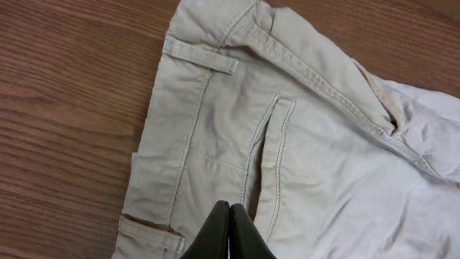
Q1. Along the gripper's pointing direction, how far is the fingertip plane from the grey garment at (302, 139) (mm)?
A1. 93 millimeters

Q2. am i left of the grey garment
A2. yes

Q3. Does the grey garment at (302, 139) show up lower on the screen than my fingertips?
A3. no

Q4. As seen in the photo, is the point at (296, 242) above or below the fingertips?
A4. below

